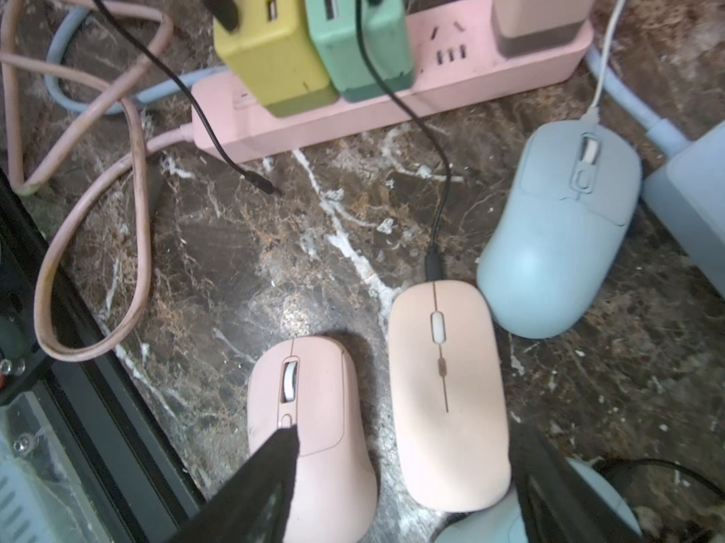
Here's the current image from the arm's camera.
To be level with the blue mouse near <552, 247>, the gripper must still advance 6.9 centimeters.
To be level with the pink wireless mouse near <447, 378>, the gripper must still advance 5.0 centimeters.
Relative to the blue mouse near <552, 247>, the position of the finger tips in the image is lower.
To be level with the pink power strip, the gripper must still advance 12.8 centimeters.
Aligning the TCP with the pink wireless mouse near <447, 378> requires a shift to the right.
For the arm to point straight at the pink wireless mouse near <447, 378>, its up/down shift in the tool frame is 2.4 centimeters down.
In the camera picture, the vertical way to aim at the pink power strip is up.
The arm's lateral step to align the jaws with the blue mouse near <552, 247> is 6.8 centimeters to the right.
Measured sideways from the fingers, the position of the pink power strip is 3.1 centimeters to the right.
